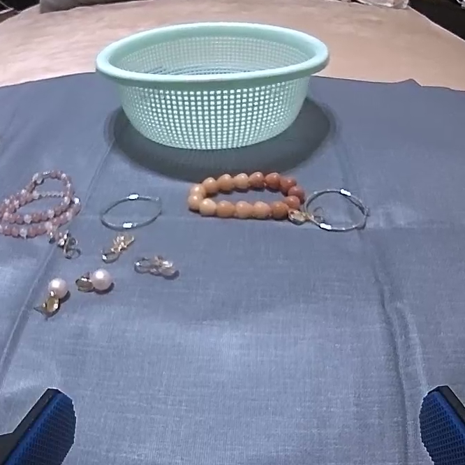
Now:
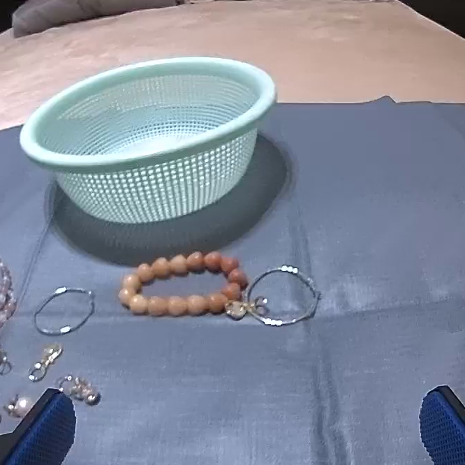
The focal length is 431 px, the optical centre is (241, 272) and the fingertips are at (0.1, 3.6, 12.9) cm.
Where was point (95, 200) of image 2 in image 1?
[161, 121]
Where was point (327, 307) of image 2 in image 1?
[375, 222]
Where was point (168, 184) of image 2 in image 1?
[231, 112]
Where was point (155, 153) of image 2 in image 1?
[224, 79]
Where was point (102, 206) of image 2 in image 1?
[168, 129]
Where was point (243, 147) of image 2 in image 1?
[297, 92]
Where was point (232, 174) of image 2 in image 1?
[286, 116]
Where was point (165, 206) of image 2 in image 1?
[225, 134]
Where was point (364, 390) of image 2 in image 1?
[418, 280]
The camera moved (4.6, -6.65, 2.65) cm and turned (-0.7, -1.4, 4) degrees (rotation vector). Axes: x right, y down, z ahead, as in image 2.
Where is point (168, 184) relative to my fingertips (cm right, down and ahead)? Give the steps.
Match in image 1: (231, 112)
Lens distortion: too large to triangulate
Depth by eye ≈ 27.9 cm
Right of the camera ≈ -4.9 cm
Down from the camera ≈ -5.8 cm
Offset = (right, down, depth) − fingertips = (-4.9, -5.8, 27.9) − (0.1, 3.6, 12.9) = (-5.0, -9.4, 15.0) cm
Would the fingertips close on that exact spot? no
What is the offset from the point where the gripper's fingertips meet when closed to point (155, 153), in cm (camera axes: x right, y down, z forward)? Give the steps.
Match in image 1: (224, 79)
Lens distortion: too large to triangulate
Depth by eye ≈ 24.5 cm
Right of the camera ≈ -5.1 cm
Down from the camera ≈ -7.0 cm
Offset = (right, down, depth) − fingertips = (-5.1, -7.0, 24.5) − (0.1, 3.6, 12.9) = (-5.2, -10.6, 11.6) cm
Would the fingertips close on that exact spot? no
